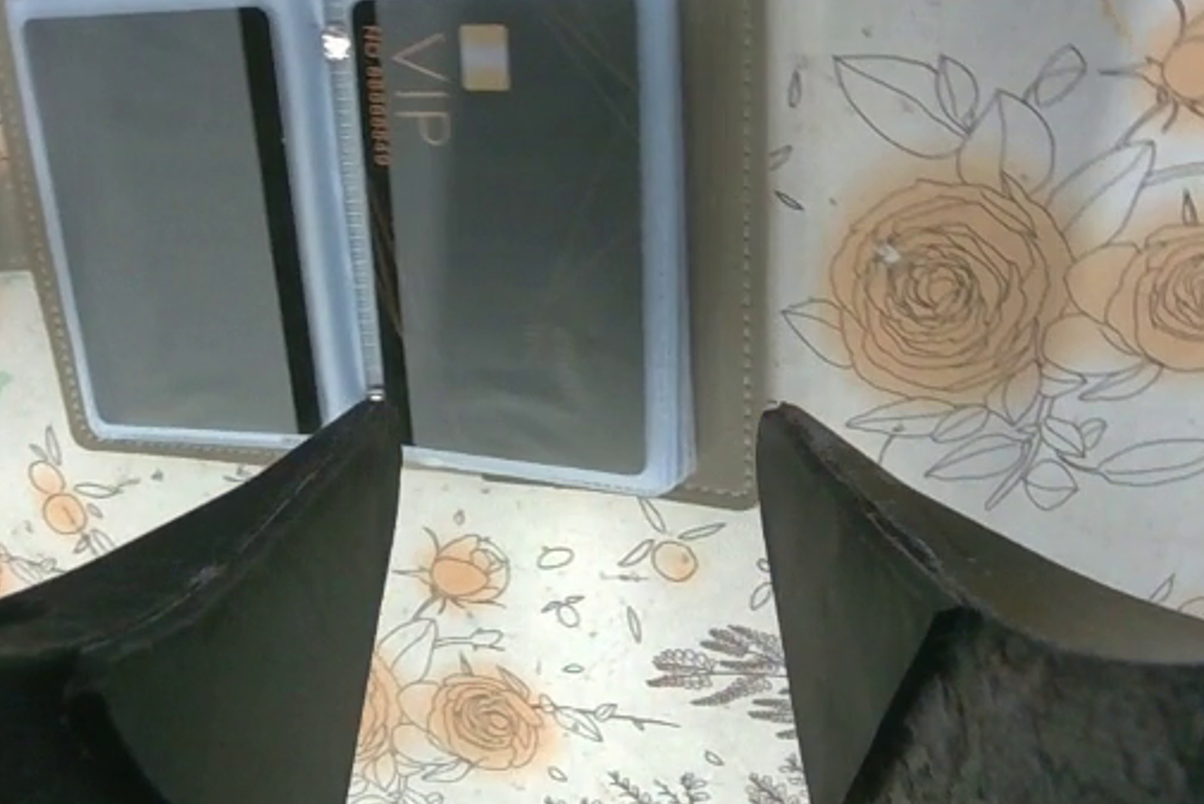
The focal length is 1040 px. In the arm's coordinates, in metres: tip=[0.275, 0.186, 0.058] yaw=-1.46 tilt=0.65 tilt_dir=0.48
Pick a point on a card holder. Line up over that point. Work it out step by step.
Card holder: at (365, 165)
Where the gripper would land: (630, 355)
Offset right in the image ≈ -0.052 m
Offset up in the image ≈ 0.031 m
Image right, in the arm's axes = (cos(yaw), sin(yaw)) = (cos(-1.46), sin(-1.46)) = (0.111, -0.994)
Image up, in the arm's axes = (-sin(yaw), cos(yaw)) = (0.994, 0.111)
Move = offset right × image right + offset up × image up = -0.052 × (0.111, -0.994) + 0.031 × (0.994, 0.111) = (0.025, 0.055) m
New position = tip + move = (0.275, 0.186) + (0.025, 0.055) = (0.300, 0.241) m
Distance to move = √(0.025² + 0.055²) = 0.060 m
Already lined up (within 0.02 m)? 0.060 ≥ 0.02, so no
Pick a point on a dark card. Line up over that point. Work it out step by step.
Dark card: at (499, 77)
Where the gripper would land: (630, 355)
Offset right in the image ≈ -0.024 m
Offset up in the image ≈ 0.047 m
Image right, in the arm's axes = (cos(yaw), sin(yaw)) = (cos(-1.46), sin(-1.46)) = (0.111, -0.994)
Image up, in the arm's axes = (-sin(yaw), cos(yaw)) = (0.994, 0.111)
Move = offset right × image right + offset up × image up = -0.024 × (0.111, -0.994) + 0.047 × (0.994, 0.111) = (0.044, 0.029) m
New position = tip + move = (0.275, 0.186) + (0.044, 0.029) = (0.319, 0.215) m
Distance to move = √(0.044² + 0.029²) = 0.053 m
Already lined up (within 0.02 m)? 0.053 ≥ 0.02, so no
